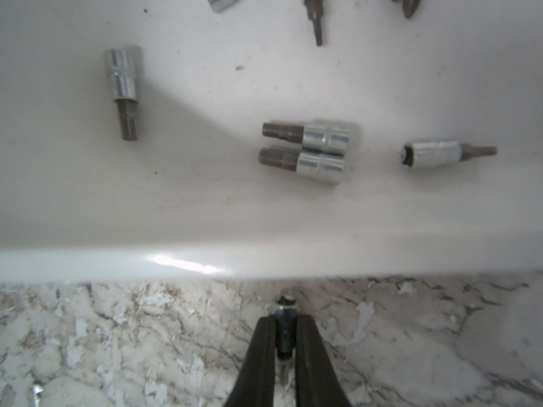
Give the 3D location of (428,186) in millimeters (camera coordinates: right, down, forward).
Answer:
(63, -6, 89)

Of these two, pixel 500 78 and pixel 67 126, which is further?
pixel 67 126

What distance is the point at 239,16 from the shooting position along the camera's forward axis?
3.74 inches

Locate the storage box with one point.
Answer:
[163,261]

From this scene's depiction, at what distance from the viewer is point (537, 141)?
0.08 meters

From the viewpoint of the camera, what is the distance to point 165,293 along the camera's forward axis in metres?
0.10

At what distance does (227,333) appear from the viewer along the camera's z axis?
10.2 cm

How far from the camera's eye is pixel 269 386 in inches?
2.92

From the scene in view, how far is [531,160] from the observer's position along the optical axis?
0.09 m

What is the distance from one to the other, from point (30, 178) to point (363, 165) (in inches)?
5.89

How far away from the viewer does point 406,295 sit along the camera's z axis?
94 mm

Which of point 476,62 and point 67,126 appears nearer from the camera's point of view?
point 476,62

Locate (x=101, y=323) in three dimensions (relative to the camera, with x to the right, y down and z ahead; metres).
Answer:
(-0.078, 0.052, 0.108)

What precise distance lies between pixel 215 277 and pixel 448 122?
113 mm

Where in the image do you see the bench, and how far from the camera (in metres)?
(92, 334), 0.109 metres

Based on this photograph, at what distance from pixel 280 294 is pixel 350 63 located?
0.09 metres

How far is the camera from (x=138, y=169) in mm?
103

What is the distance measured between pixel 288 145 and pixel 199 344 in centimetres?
9.1
